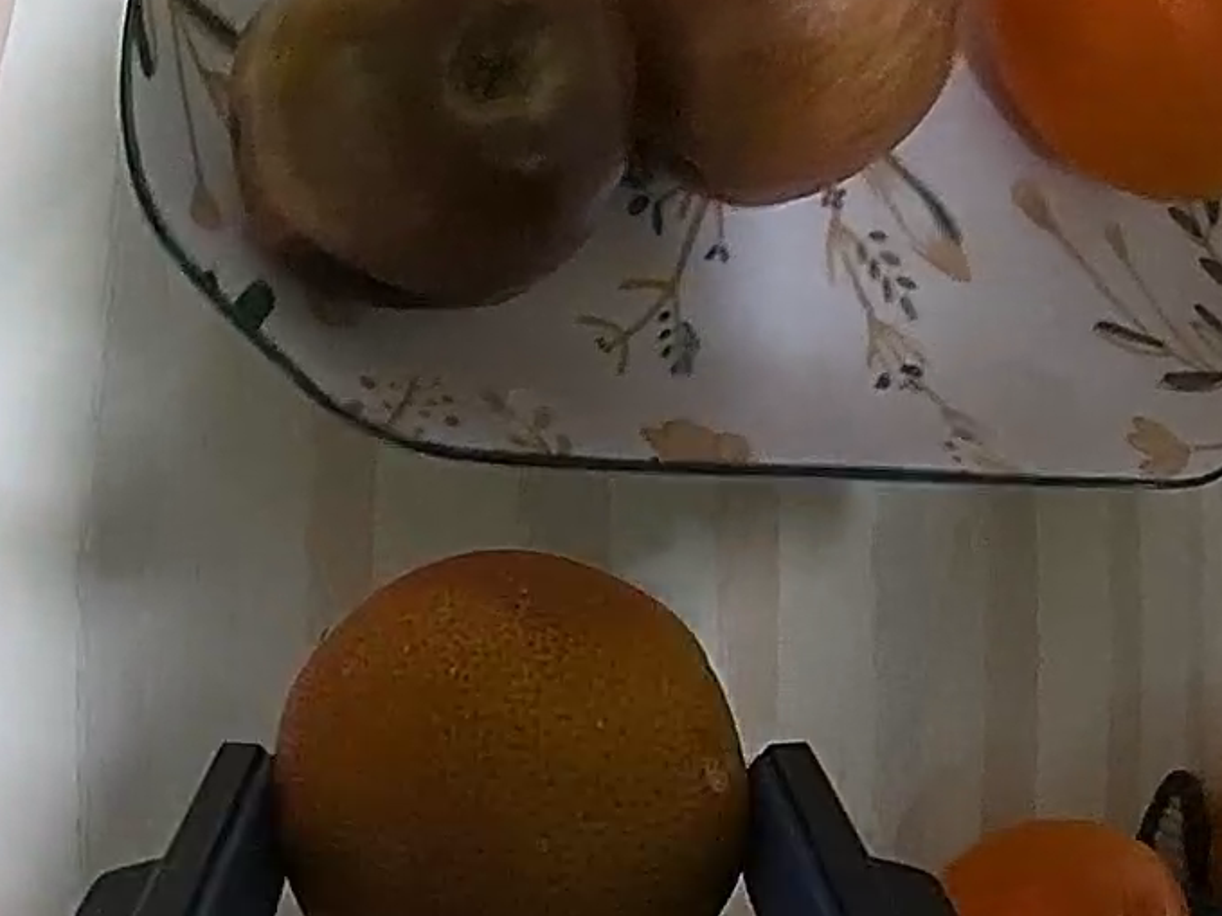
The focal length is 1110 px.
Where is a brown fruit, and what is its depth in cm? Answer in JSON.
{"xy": [515, 803], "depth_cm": 10.1}
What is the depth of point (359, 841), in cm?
10.4
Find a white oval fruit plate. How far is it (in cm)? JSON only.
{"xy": [954, 317], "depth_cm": 22.0}
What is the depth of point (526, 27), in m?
0.15
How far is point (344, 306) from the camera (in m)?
0.18
